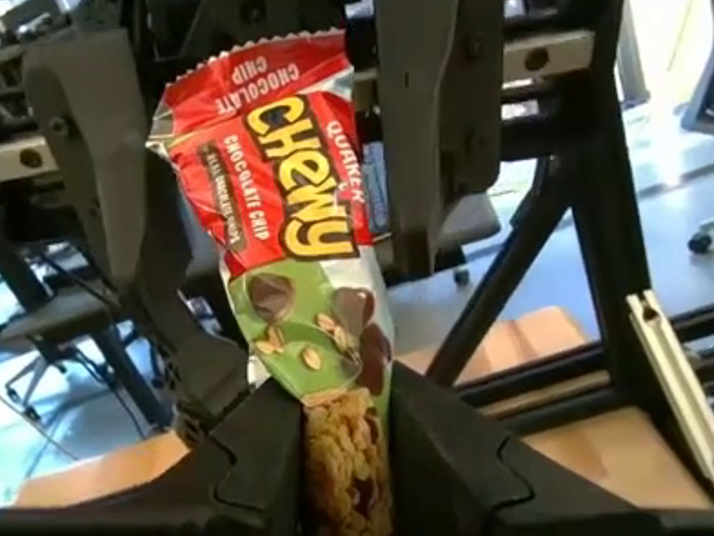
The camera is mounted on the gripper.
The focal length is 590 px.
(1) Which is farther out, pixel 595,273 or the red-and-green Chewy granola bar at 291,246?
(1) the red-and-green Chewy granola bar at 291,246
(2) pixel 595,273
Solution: 2
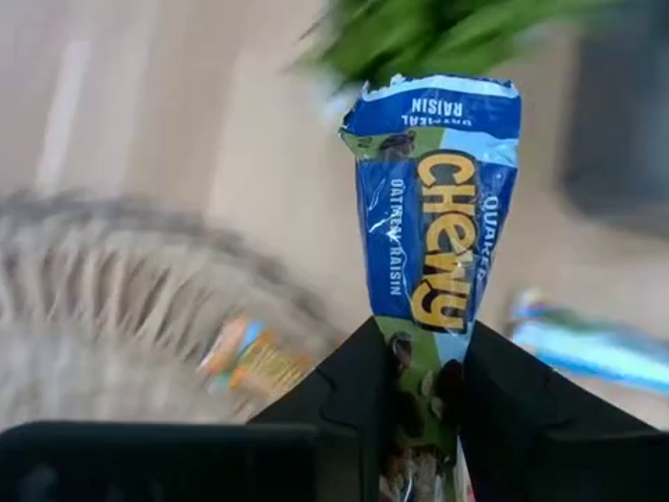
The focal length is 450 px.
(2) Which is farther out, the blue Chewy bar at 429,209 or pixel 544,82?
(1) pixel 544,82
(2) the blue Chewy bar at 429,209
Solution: 1
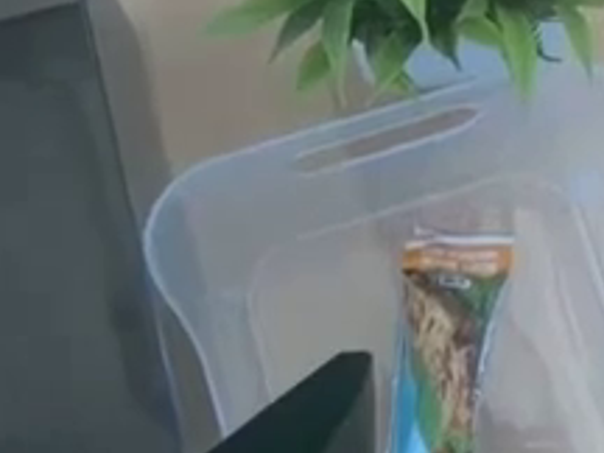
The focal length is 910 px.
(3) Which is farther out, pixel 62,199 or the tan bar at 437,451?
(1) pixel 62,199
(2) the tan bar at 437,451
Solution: 1
